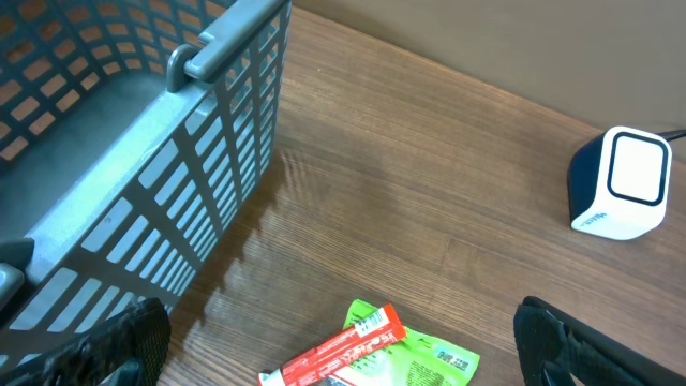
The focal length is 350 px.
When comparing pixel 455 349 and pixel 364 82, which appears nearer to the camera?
pixel 455 349

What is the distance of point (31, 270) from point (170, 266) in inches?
5.50

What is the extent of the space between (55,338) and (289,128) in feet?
1.15

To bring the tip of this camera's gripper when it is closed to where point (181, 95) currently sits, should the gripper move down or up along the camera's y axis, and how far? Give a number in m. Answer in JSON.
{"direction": "up", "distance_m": 0.080}

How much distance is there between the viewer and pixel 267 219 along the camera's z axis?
1.353 ft

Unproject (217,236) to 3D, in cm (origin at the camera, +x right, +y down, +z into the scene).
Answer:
(-12.5, 4.2, 34.1)

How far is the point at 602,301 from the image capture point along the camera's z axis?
42.4cm

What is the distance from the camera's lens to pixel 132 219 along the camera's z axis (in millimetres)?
176

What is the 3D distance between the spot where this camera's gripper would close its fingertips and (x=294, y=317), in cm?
29.6

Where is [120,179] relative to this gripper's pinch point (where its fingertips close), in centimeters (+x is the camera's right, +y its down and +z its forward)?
(-9.1, -3.9, 4.6)

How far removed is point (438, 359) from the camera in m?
0.34

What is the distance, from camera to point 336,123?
0.48m

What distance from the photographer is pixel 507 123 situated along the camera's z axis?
0.53m

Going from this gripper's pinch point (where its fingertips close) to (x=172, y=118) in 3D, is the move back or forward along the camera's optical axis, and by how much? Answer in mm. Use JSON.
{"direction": "forward", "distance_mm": 62}

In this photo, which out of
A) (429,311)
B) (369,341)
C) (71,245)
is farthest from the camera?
(429,311)

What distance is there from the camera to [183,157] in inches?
7.66

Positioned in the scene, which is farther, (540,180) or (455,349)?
(540,180)

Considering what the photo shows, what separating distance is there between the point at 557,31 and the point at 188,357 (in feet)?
1.93

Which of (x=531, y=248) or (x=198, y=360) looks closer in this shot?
(x=198, y=360)

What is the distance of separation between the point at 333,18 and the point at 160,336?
23.00 inches

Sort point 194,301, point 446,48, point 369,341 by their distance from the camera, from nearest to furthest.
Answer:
point 369,341
point 194,301
point 446,48

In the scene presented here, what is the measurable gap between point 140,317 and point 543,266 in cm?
46.6

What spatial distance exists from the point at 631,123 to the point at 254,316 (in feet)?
1.98

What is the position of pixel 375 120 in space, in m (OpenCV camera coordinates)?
(0.045, -0.104, 0.496)

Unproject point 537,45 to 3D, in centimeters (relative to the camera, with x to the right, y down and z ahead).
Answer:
(27.0, -20.7, 48.2)

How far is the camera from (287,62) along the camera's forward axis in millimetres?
520

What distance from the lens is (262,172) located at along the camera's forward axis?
1.288ft
